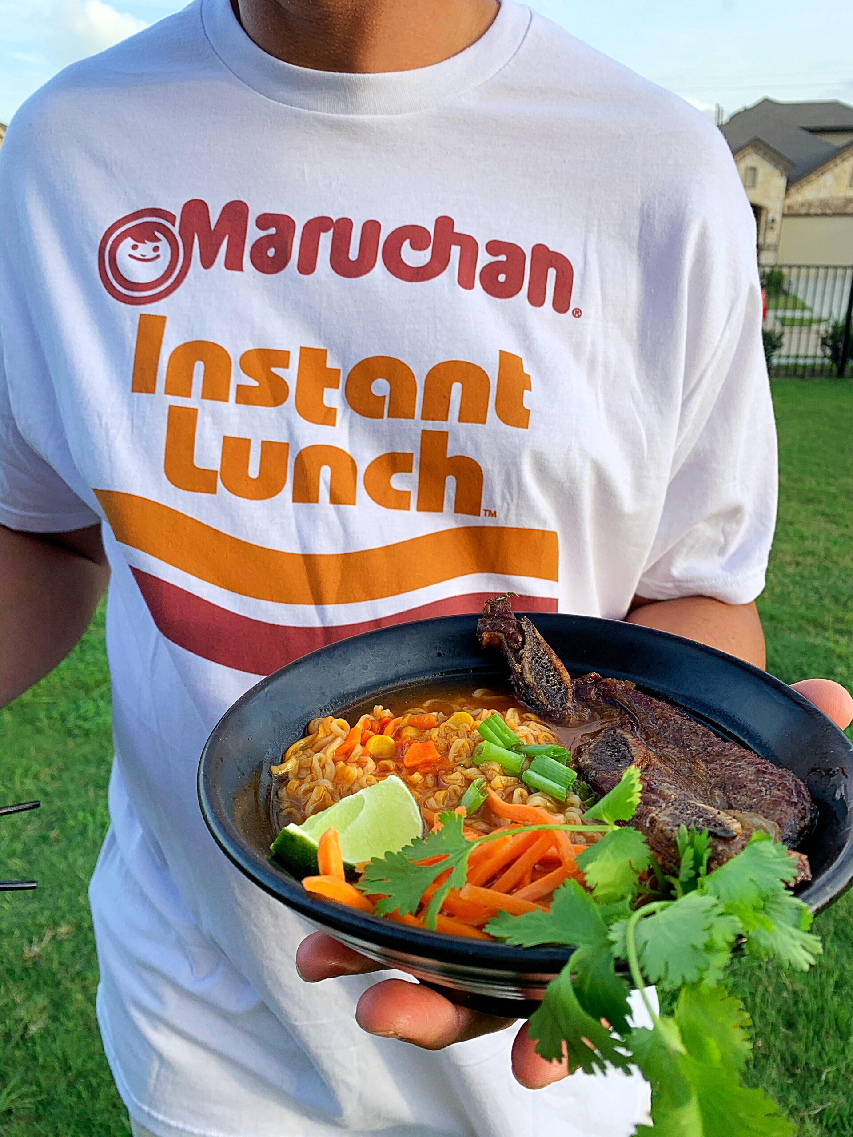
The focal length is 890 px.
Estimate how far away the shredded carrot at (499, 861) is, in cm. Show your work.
Edge pixels: (469, 883), (538, 832)
Real size: about 3.4 cm
Size in the image = sqrt((538 - 469)^2 + (883 - 832)^2) = 86 px
Distance = focal length * real size / size in the image = 890 * 3.4 / 86 = 35.2 cm
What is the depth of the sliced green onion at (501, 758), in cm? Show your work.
Edge pixels: (474, 750), (524, 766)
Real size: about 2.5 cm
Size in the image = sqrt((524 - 474)^2 + (766 - 750)^2) = 52 px
Distance = focal length * real size / size in the image = 890 * 2.5 / 52 = 42.8 cm
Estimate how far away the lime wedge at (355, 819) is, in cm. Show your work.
Edge pixels: (281, 864), (416, 801)
Real size: about 6.2 cm
Size in the image = sqrt((416 - 281)^2 + (864 - 801)^2) = 149 px
Distance = focal length * real size / size in the image = 890 * 6.2 / 149 = 37.0 cm
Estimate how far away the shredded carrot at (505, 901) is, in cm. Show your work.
Edge pixels: (459, 889), (533, 911)
Real size: about 3.0 cm
Size in the image = sqrt((533 - 459)^2 + (911 - 889)^2) = 77 px
Distance = focal length * real size / size in the image = 890 * 3.0 / 77 = 34.7 cm
